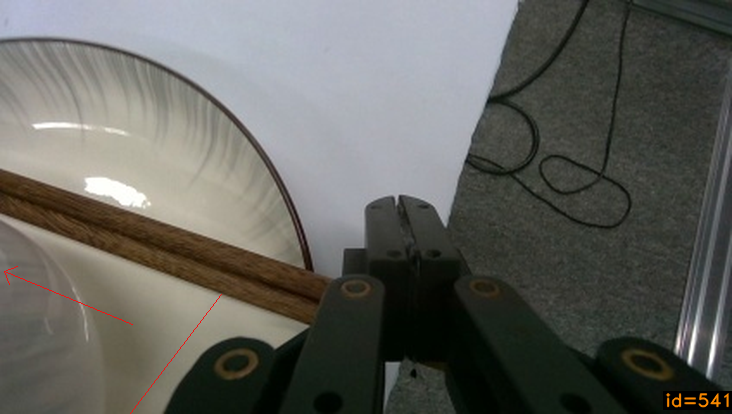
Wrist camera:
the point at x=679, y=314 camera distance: 30.2 inches.
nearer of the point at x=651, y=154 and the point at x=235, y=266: The point at x=235, y=266.
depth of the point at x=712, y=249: 30.7 inches.
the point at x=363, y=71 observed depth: 6.1 inches.
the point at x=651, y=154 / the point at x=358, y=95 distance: 36.5 inches.
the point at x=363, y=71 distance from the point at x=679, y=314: 36.8 inches.
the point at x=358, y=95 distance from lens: 6.1 inches.
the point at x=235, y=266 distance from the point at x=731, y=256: 40.9 inches.
